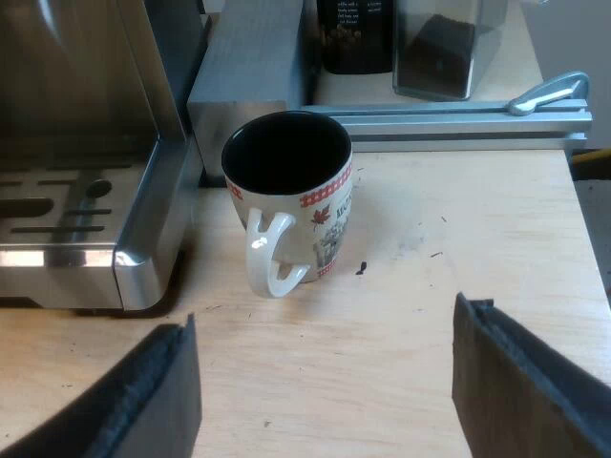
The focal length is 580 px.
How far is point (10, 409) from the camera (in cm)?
37.3
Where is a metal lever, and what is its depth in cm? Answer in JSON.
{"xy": [549, 93], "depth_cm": 47.9}
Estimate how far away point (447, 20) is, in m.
0.51
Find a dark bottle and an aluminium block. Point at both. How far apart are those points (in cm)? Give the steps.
Dark bottle: pixel (355, 33), depth ≈ 56.1 cm
Aluminium block: pixel (243, 67), depth ≈ 47.4 cm
Gap in the image plane ≈ 11.2 cm
Depth gap = 56.1 − 47.4 = 8.7 cm
Total distance = √(gap in the image plane² + depth gap²) = √(11.2² + 8.7²) = 14.2 cm
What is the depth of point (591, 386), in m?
0.08
